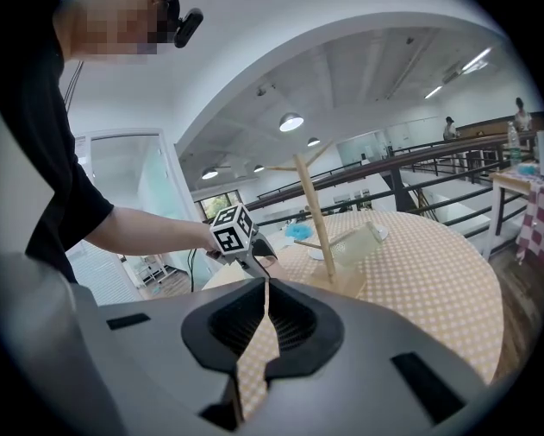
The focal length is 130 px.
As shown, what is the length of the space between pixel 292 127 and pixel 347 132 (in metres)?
4.021

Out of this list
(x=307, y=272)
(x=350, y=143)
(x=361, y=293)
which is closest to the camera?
(x=361, y=293)

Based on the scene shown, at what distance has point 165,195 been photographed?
5.074ft

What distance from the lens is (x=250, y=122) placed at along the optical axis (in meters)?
3.833

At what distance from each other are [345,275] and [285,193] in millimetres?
875

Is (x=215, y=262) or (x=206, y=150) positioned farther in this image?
(x=206, y=150)

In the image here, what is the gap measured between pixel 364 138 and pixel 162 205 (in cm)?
742.0

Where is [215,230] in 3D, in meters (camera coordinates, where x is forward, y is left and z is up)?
(0.250, 0.115, -0.026)

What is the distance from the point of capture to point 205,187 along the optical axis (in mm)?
4863

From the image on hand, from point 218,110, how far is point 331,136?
5.528 metres

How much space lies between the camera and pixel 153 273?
3.026 meters

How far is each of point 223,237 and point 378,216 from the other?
2.239 ft

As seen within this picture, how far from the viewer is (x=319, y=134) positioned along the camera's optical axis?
5.094 m

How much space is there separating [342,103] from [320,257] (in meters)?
6.739

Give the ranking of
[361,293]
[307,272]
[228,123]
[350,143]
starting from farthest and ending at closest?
[350,143] → [228,123] → [307,272] → [361,293]

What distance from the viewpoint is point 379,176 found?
350.2 cm

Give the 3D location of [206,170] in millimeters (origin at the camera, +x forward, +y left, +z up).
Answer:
(3699, 2064, 1499)

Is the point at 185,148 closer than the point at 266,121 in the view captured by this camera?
Yes

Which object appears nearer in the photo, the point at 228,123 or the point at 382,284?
the point at 382,284

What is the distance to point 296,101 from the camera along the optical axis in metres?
3.410

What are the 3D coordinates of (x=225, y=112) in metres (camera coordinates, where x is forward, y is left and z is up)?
(2.914, 1.287, 2.946)

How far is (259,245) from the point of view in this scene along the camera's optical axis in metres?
0.368

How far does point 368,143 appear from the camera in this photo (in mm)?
4640
